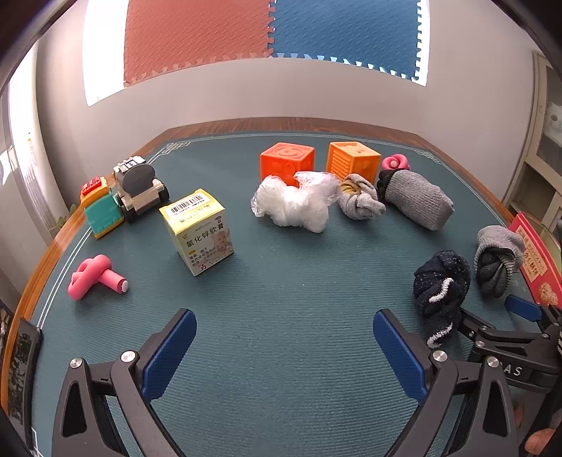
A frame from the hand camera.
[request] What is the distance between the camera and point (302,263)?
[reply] 196 mm
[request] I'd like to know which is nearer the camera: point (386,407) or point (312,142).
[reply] point (386,407)
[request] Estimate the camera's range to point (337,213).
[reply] 250 mm
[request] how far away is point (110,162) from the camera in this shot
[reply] 699 mm
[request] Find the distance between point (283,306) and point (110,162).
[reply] 1052 mm
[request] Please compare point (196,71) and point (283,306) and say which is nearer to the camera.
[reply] point (283,306)
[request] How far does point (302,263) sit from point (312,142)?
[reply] 353 mm
